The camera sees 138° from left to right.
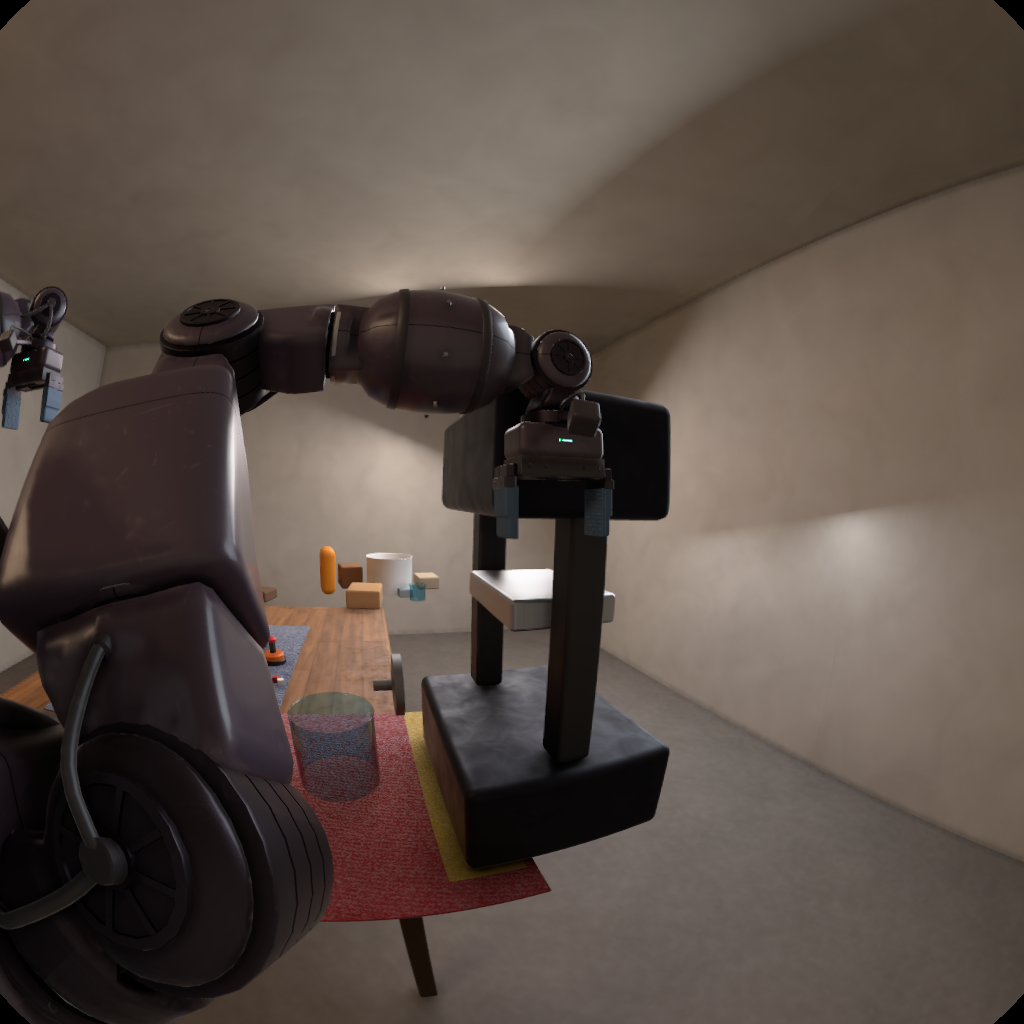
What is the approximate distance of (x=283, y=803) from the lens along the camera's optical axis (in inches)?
4.89

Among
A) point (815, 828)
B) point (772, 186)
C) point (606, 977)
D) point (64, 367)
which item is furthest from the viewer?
point (64, 367)

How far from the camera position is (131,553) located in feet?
0.410

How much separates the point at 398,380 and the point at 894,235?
236.0 centimetres

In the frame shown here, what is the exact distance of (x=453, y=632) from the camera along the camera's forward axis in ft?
13.289

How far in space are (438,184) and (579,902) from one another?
2951 millimetres

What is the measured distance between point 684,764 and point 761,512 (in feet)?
4.712

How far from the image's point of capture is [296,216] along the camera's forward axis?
1656 millimetres

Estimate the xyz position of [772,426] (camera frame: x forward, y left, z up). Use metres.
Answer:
(2.025, -1.452, 0.477)

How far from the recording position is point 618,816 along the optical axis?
576mm

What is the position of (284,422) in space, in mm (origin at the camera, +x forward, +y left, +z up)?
(3445, 2085, 820)

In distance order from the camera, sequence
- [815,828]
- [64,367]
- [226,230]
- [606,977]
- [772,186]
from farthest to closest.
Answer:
1. [64,367]
2. [226,230]
3. [772,186]
4. [815,828]
5. [606,977]

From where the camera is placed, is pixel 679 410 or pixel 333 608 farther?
pixel 679 410

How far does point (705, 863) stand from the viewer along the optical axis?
1.085m

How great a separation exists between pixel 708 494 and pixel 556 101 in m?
2.325

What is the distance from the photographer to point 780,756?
1707 mm

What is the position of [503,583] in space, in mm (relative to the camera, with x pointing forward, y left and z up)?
(721, 15, -123)

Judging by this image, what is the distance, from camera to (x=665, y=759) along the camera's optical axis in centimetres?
60.0

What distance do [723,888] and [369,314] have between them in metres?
1.836

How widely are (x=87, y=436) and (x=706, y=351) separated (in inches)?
117.65

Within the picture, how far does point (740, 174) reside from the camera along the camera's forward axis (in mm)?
1247

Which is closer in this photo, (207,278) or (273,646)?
(273,646)

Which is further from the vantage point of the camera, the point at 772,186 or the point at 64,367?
the point at 64,367
